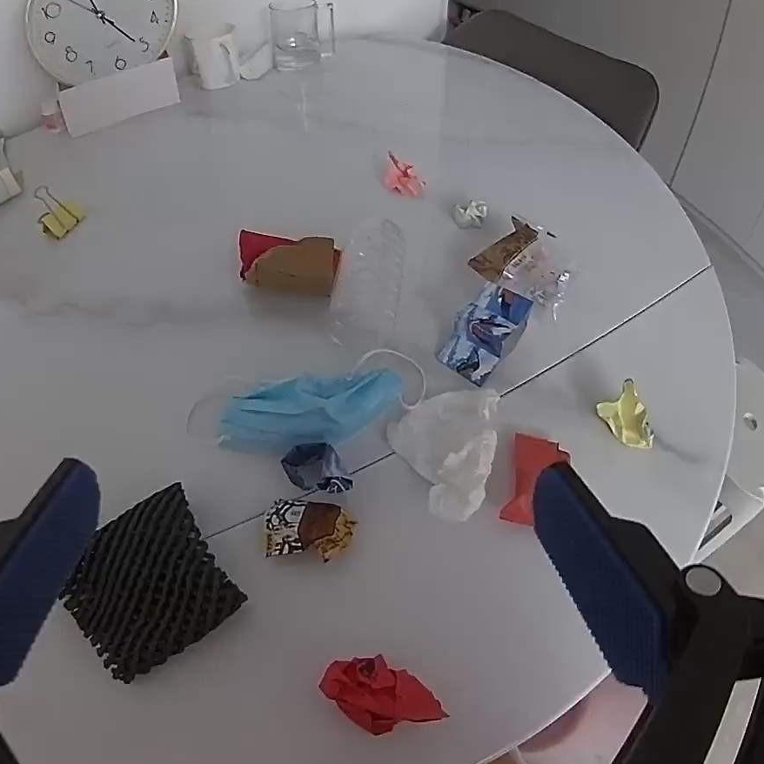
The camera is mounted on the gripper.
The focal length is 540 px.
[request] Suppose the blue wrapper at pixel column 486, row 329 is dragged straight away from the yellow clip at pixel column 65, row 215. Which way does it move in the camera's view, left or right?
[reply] right
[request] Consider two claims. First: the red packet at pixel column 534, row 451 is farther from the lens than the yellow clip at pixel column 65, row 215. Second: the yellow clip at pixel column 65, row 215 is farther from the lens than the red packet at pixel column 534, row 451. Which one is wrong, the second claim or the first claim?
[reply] the first claim
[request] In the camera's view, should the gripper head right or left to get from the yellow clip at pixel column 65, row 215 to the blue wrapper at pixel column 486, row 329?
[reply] right
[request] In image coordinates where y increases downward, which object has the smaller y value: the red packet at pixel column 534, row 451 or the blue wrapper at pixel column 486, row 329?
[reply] the blue wrapper
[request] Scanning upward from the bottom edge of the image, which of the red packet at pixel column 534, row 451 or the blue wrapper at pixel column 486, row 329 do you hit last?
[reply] the blue wrapper
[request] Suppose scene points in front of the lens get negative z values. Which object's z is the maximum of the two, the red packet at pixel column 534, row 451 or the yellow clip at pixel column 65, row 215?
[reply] the red packet
